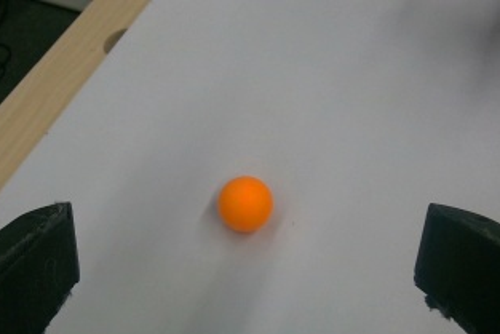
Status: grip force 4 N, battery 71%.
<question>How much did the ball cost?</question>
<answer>I can't tell its price from the photo.</answer>
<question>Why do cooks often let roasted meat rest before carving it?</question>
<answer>Resting helps the meat keep its juices when it is cut.</answer>
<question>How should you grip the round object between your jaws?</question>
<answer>Close your jaws slowly around its middle and squeeze gently, so it doesn't roll away or get crushed.</answer>
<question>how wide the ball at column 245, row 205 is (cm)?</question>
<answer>about 4.1 cm</answer>
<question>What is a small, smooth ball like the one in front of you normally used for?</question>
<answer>A ball like this is normally used for playing games, such as table tennis.</answer>
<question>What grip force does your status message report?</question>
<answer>The status message reports a grip force of 4 N.</answer>
